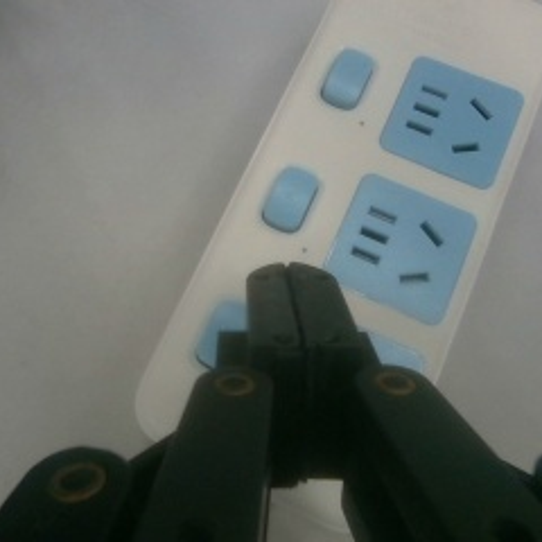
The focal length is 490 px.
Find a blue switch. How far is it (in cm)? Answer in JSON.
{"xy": [351, 68], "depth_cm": 14.4}
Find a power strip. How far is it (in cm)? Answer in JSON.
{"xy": [376, 186], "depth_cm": 13.8}
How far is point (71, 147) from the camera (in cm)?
17.5
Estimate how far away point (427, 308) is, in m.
0.130
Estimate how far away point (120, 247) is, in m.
0.167
